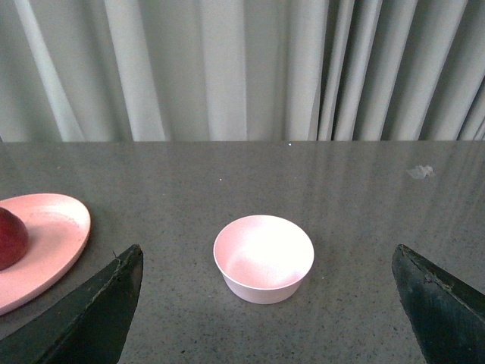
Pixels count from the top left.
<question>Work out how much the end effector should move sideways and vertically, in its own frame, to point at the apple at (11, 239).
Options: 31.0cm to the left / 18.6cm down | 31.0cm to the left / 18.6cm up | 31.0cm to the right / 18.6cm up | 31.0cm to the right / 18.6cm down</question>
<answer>31.0cm to the left / 18.6cm down</answer>
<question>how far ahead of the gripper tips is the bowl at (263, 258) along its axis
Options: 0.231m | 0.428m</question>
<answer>0.231m</answer>
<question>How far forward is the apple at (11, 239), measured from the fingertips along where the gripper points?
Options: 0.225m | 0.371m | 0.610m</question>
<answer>0.225m</answer>
